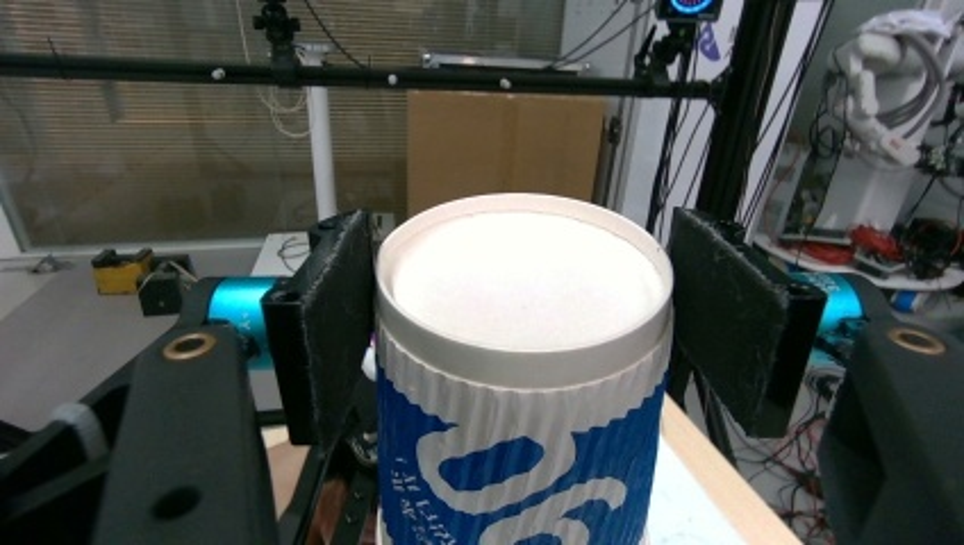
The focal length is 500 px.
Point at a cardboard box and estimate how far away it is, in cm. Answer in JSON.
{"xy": [494, 141], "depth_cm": 178.5}
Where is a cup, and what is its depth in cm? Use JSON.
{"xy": [526, 278], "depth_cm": 9.6}
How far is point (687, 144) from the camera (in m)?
1.329
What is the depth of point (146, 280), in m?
1.827
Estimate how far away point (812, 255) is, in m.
2.500
